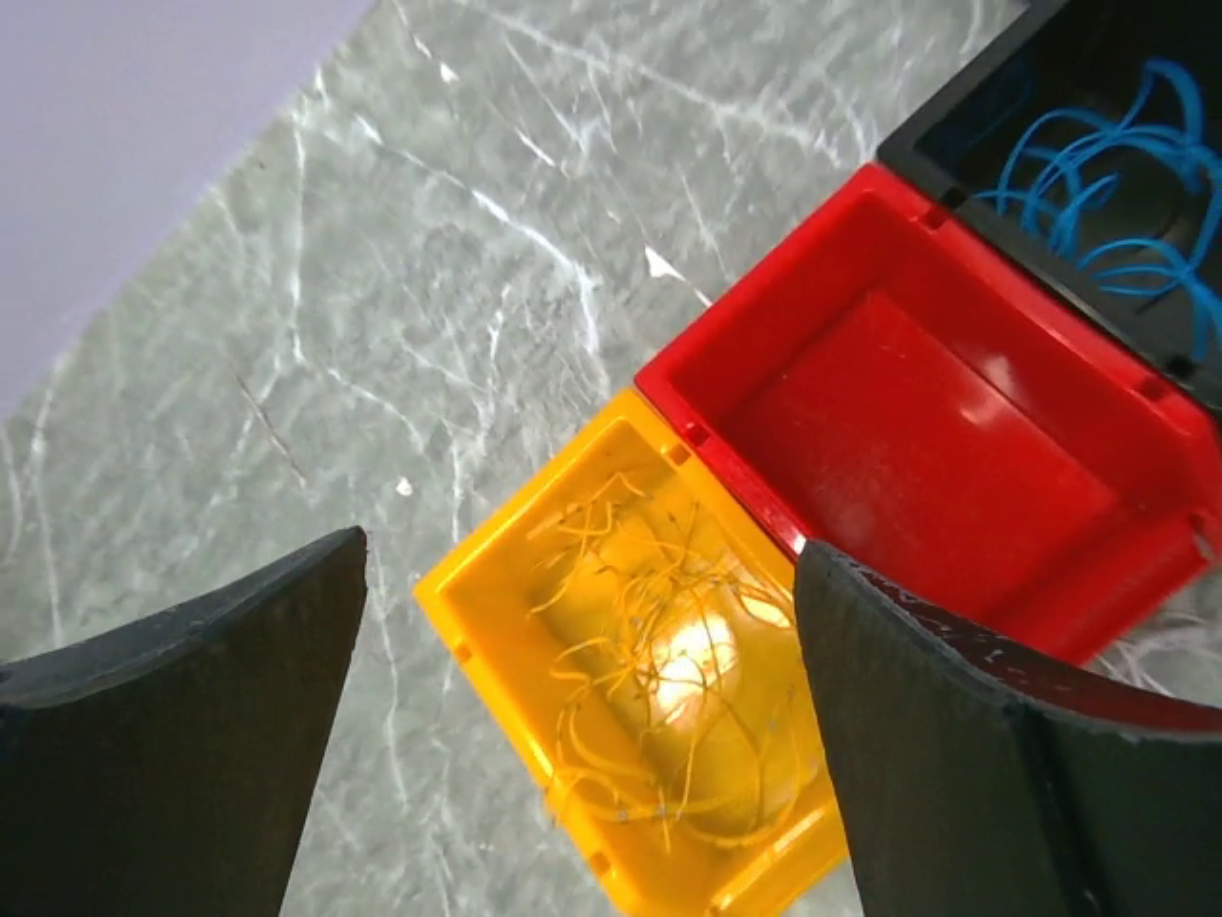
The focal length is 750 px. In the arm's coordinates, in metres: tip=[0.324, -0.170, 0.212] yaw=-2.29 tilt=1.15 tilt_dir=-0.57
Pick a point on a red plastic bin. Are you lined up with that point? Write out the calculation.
Red plastic bin: at (888, 392)
Going straight down, the gripper lands at: (738, 607)
Error right in the picture ≈ 0.070 m
Error up in the picture ≈ 0.092 m
Picture right, in the arm's axes = (cos(yaw), sin(yaw)) = (cos(-2.29), sin(-2.29)) = (-0.659, -0.752)
Picture up, in the arm's axes = (-sin(yaw), cos(yaw)) = (0.752, -0.659)
Move = error right × picture right + error up × picture up = 0.070 × (-0.659, -0.752) + 0.092 × (0.752, -0.659) = (0.023, -0.113) m
New position = tip + move = (0.324, -0.170) + (0.023, -0.113) = (0.347, -0.283) m
Length of the move = √(0.023² + (-0.113)²) = 0.115 m
Lined up (within 0.02 m)? 0.115 ≥ 0.02, so no
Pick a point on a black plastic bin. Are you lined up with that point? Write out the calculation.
Black plastic bin: at (1072, 52)
Going straight down, the gripper lands at: (738, 607)
Error right in the picture ≈ 0.146 m
Error up in the picture ≈ 0.207 m
Picture right, in the arm's axes = (cos(yaw), sin(yaw)) = (cos(-2.29), sin(-2.29)) = (-0.659, -0.752)
Picture up, in the arm's axes = (-sin(yaw), cos(yaw)) = (0.752, -0.659)
Move = error right × picture right + error up × picture up = 0.146 × (-0.659, -0.752) + 0.207 × (0.752, -0.659) = (0.059, -0.246) m
New position = tip + move = (0.324, -0.170) + (0.059, -0.246) = (0.383, -0.416) m
Length of the move = √(0.059² + (-0.246)²) = 0.253 m
Lined up (within 0.02 m)? 0.253 ≥ 0.02, so no
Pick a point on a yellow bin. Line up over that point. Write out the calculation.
Yellow bin: at (613, 612)
Going straight down, the gripper lands at: (738, 607)
Error right in the picture ≈ -0.056 m
Error up in the picture ≈ -0.001 m
Picture right, in the arm's axes = (cos(yaw), sin(yaw)) = (cos(-2.29), sin(-2.29)) = (-0.659, -0.752)
Picture up, in the arm's axes = (-sin(yaw), cos(yaw)) = (0.752, -0.659)
Move = error right × picture right + error up × picture up = -0.056 × (-0.659, -0.752) + (-0.001) × (0.752, -0.659) = (0.036, 0.043) m
New position = tip + move = (0.324, -0.170) + (0.036, 0.043) = (0.360, -0.127) m
Length of the move = √(0.036² + 0.043²) = 0.056 m
Lined up before the move (within 0.02 m)? 0.056 ≥ 0.02, so no
